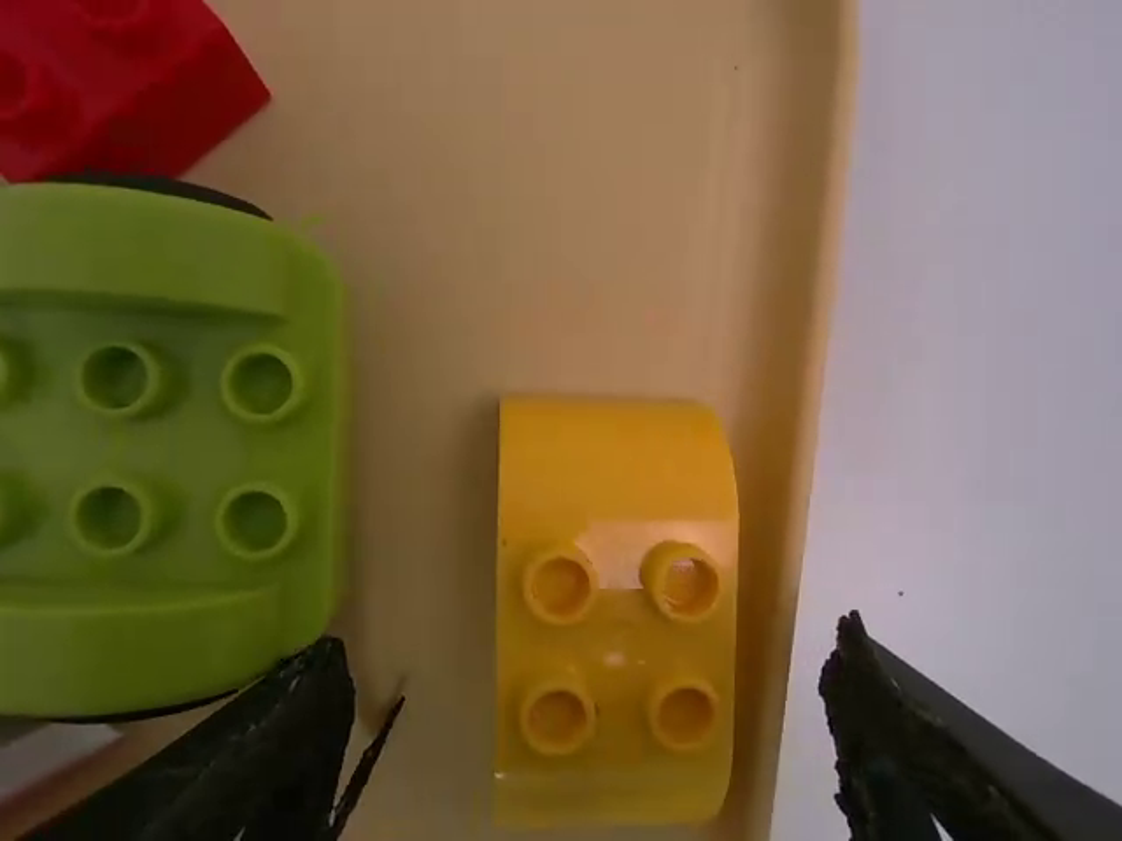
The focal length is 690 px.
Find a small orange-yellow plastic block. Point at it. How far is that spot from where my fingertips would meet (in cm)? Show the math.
Where the fingertips would meet: pixel (579, 675), depth ≈ 9.5 cm
Small orange-yellow plastic block: pixel (617, 489), depth ≈ 8.9 cm
Ahead = object depth - fingertip depth = 8.9 - 9.5 = -0.6 cm
Right of the fingertips ≈ 0.5 cm
Down from the fingertips ≈ -2.6 cm
Straight-line distance = √(ahead² + right² + down²) = √((-0.6)² + 0.5² + (-2.6)²) = 2.7 cm
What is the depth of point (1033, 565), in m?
0.121
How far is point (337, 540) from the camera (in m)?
0.084
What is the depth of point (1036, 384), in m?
0.120
